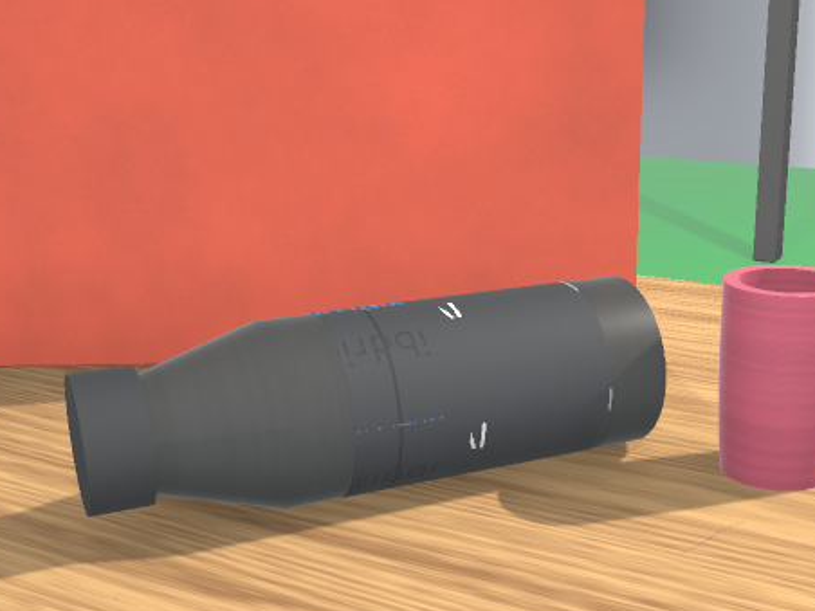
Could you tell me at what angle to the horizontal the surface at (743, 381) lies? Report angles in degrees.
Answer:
Approximately 88 deg.
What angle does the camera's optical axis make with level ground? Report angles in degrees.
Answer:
Approximately 15 deg.
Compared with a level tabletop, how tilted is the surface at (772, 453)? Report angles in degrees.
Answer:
Approximately 86 deg.
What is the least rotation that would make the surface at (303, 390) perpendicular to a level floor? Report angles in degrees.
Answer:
Approximately 31 deg.
